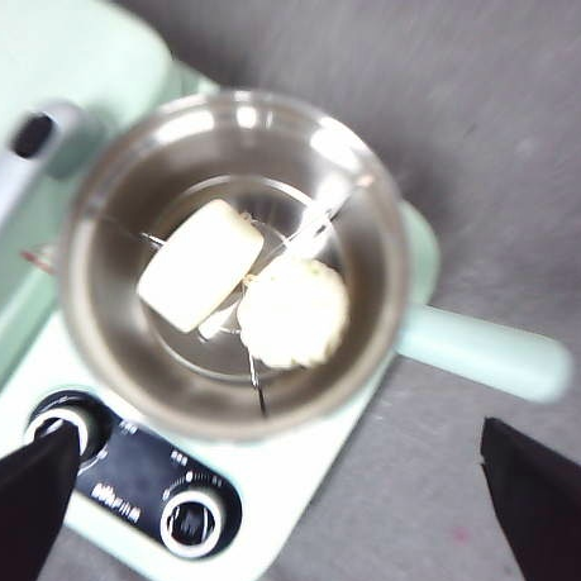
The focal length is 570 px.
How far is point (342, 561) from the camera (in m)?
0.37
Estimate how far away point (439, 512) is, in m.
0.37
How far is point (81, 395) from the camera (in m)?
0.32
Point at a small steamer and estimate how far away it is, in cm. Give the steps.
Pixel: (234, 260)
Edges: (285, 96), (326, 413)
Apparent size = √((326 − 285)² + (413 − 96)²) = 320 px
Physical size ≈ 13.6 cm
Distance = focal length × physical size ÷ apparent size = 570 × 13.6 ÷ 320 = 24.2 cm
